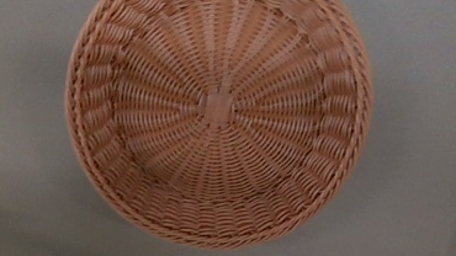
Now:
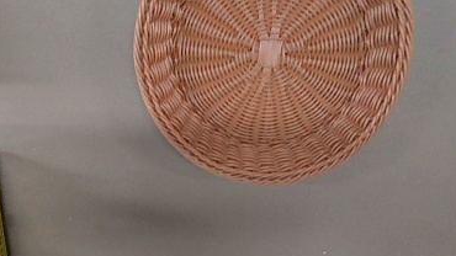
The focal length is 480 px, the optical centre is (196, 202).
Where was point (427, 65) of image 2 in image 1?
[385, 135]
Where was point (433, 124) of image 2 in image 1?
[386, 195]
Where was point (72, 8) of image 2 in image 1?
[2, 35]
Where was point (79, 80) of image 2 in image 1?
[9, 114]
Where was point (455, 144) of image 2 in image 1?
[407, 216]
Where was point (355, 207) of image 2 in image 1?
out of view
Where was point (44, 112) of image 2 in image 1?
out of view
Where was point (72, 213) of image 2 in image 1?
out of view
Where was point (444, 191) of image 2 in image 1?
out of view
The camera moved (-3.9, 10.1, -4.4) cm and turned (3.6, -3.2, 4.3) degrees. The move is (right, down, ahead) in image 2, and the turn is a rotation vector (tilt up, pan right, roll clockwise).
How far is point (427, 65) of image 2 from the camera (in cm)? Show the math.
Same point in image 1: (385, 135)
Lens distortion: small
Corrected for the turn = (385, 135) rotated by (-3.6, 3.2, -4.3) degrees = (410, 149)
Disparity in y = 149 − 65 = 84 px
Pixels from centre = 149 − 202 = -53 px
Depth = (focal length × move down − pixels from centre × move ahead) / disparity = (480 × 10.1 − (-53) × (-4.4)) / 84 = (4848 − 233.2) / 84 = 4614.8 / 84 = 54.9 cm
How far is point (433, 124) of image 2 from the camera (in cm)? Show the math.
Same point in image 1: (386, 195)
Lens distortion: small
Corrected for the turn = (386, 195) rotated by (-3.6, 3.2, -4.3) degrees = (418, 210)
Disparity in y = 210 − 124 = 86 px
Pixels from centre = 210 − 202 = 8 px
Depth = (focal length × move down − pixels from centre × move ahead) / disparity = (480 × 10.1 − 8 × (-4.4)) / 86 = (4848 − (-35.2)) / 86 = 4883.2 / 86 = 56.8 cm
